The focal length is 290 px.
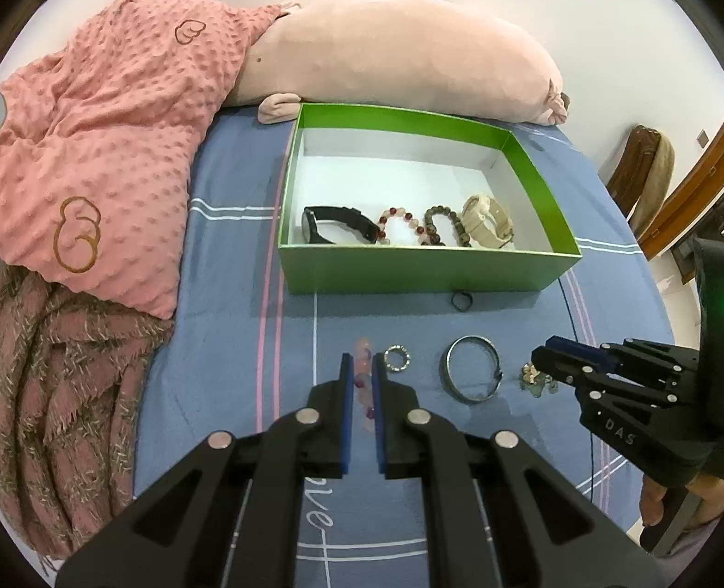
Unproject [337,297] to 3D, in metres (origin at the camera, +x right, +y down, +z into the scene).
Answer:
(-0.022, 0.003, 0.251)

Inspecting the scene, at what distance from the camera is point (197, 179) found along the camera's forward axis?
282 mm

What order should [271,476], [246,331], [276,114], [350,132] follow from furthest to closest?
1. [276,114]
2. [350,132]
3. [246,331]
4. [271,476]

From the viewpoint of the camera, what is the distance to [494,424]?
0.21 metres

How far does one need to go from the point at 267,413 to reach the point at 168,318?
122 millimetres

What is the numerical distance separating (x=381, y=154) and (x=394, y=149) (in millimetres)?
19

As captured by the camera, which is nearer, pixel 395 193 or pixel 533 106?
pixel 395 193

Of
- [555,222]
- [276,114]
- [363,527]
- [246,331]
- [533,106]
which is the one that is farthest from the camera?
[533,106]

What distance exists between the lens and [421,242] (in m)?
0.28

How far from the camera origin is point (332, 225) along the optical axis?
282 mm

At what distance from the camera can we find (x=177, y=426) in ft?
0.59

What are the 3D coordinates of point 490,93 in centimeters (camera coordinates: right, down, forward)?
(21.5, -33.2, 35.1)

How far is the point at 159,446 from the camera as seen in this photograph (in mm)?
170

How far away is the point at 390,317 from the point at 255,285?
4.92 inches

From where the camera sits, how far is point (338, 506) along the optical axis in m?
0.17

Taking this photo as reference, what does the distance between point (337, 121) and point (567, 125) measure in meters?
0.89

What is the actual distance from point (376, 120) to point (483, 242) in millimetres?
189

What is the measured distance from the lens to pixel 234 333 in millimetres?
225

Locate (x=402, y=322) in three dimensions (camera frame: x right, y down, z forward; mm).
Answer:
(36, 25, 248)

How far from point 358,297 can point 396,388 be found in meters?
0.16

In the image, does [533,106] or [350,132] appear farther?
[533,106]

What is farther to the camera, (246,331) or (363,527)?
(246,331)

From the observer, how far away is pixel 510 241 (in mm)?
281
